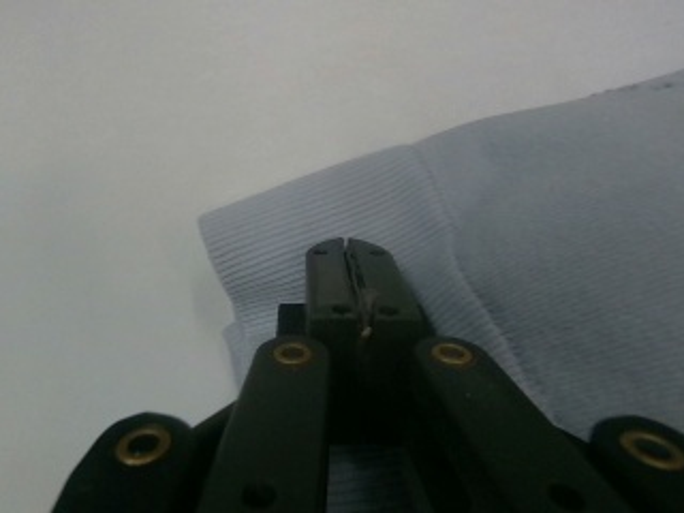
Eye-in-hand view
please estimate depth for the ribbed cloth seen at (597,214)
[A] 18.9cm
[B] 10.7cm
B
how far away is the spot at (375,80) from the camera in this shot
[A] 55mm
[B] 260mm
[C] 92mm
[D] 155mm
D
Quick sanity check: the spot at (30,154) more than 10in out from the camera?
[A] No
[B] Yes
A
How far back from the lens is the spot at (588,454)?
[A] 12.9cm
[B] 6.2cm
B
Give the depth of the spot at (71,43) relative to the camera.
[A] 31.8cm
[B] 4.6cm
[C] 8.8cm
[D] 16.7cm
D
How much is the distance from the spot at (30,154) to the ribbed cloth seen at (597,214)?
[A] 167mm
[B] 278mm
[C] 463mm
A
